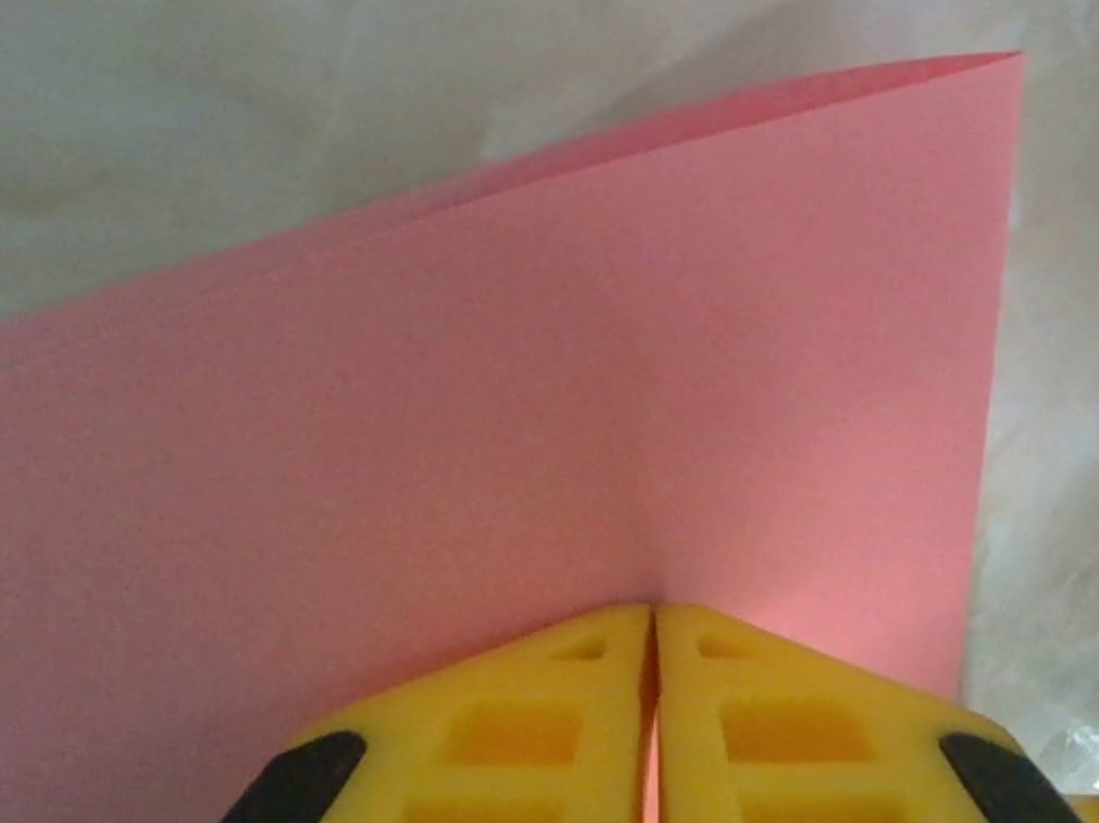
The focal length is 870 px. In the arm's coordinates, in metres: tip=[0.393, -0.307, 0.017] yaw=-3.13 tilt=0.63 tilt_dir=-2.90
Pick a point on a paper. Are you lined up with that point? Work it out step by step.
Paper: pixel (667, 356)
Where the gripper would land, going straight down: (647, 644)
Offset right in the image ≈ -0.002 m
Offset up in the image ≈ 0.035 m
Image right, in the arm's axes = (cos(yaw), sin(yaw)) = (cos(-3.13), sin(-3.13)) = (-1.000, -0.012)
Image up, in the arm's axes = (-sin(yaw), cos(yaw)) = (0.012, -1.000)
Move = offset right × image right + offset up × image up = -0.002 × (-1.000, -0.012) + 0.035 × (0.012, -1.000) = (0.002, -0.035) m
New position = tip + move = (0.393, -0.307) + (0.002, -0.035) = (0.395, -0.342) m
Length of the move = √(0.002² + (-0.035)²) = 0.035 m
Lined up (within 0.02 m)? 0.035 ≥ 0.02, so no
